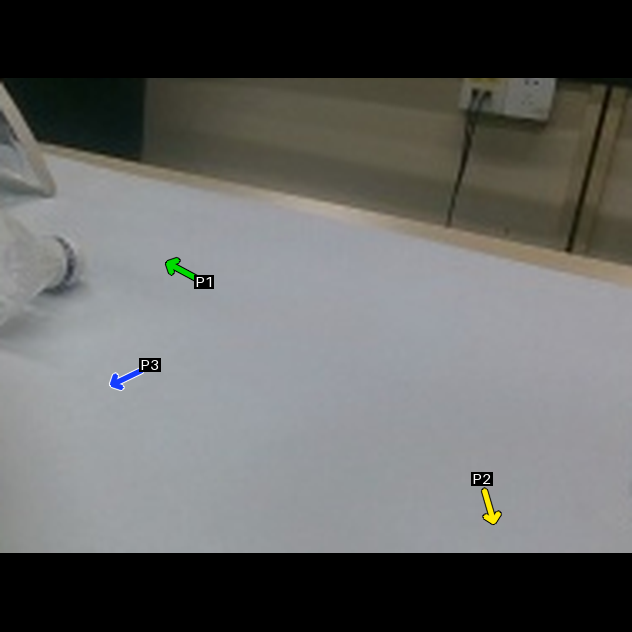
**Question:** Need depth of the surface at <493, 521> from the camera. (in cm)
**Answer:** ~23 cm

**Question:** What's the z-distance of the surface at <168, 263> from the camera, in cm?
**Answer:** ~41 cm

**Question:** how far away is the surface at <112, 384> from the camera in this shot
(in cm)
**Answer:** ~28 cm

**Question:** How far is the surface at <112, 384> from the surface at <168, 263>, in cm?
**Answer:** ~13 cm

